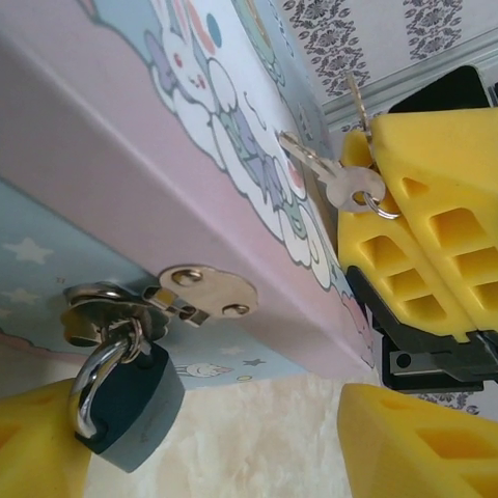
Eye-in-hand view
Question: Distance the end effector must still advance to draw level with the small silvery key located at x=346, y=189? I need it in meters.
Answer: 0.031 meters in the pointing direction.

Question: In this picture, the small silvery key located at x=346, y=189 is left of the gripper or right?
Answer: Right, no doubt.

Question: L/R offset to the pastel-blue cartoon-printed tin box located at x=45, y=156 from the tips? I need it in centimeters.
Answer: Best guess: 1.9 centimeters to the left.

